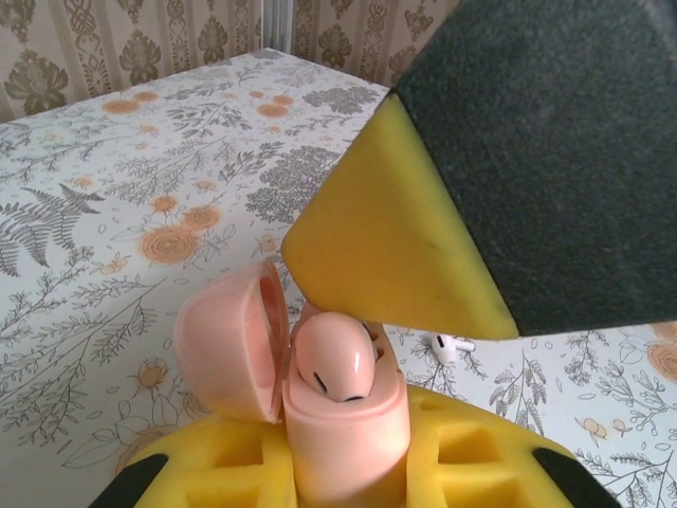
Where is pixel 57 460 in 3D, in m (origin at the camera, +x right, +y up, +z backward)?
(-0.142, -0.103, -0.204)

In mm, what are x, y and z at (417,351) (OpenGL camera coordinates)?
(52, -67, -284)

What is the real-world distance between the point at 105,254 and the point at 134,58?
366 millimetres

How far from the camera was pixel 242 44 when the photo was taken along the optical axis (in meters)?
0.715

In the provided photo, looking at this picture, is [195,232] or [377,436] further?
[195,232]

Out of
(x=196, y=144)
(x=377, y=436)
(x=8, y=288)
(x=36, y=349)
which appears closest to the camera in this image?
(x=377, y=436)

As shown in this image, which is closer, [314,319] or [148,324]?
[314,319]

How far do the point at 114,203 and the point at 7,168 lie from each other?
0.374 ft

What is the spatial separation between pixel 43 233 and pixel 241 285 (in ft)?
1.086

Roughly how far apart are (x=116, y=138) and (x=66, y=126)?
0.058 meters

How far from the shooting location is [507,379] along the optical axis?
0.278 m

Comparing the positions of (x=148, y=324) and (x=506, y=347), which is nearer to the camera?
(x=148, y=324)

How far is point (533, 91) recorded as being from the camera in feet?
0.153

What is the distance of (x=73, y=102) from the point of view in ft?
1.633

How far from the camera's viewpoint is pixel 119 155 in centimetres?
41.5

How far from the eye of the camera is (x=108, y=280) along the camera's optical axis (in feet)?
0.961

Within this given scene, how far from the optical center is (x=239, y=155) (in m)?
0.447

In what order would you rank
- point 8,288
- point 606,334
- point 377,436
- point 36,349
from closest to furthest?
point 377,436, point 36,349, point 8,288, point 606,334

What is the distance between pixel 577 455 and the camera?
244 mm

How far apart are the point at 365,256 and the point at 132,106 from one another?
540 millimetres

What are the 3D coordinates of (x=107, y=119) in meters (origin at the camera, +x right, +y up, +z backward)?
(-0.267, 0.154, -0.465)

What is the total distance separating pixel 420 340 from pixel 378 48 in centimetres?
57.6

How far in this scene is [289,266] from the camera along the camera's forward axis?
0.075 metres
